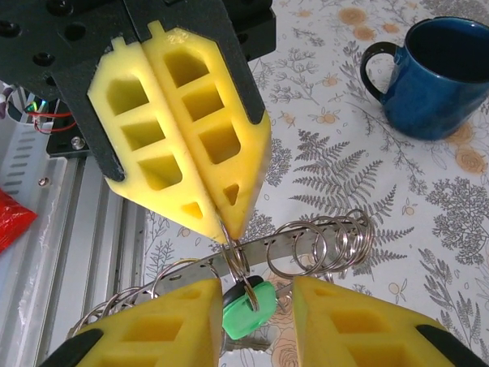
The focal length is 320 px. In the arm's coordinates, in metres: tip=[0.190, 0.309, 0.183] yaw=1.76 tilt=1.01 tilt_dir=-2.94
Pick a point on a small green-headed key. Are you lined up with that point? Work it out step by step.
Small green-headed key: pixel (247, 308)
Where the gripper would land if lowered vertically: (258, 305)
Error right in the picture ≈ -0.003 m
Error up in the picture ≈ -0.001 m
Picture right, in the arm's axes = (cos(yaw), sin(yaw)) = (cos(1.76), sin(1.76)) = (-0.188, 0.982)
Picture up, in the arm's axes = (-sin(yaw), cos(yaw)) = (-0.982, -0.188)
Move = error right × picture right + error up × picture up = -0.003 × (-0.188, 0.982) + (-0.001) × (-0.982, -0.188) = (0.002, -0.003) m
Goal = tip + move = (0.190, 0.309) + (0.002, -0.003) = (0.192, 0.306) m
Length of the move = √(0.002² + (-0.003)²) = 0.004 m
Lined up (within 0.02 m)? 0.004 < 0.02, so yes
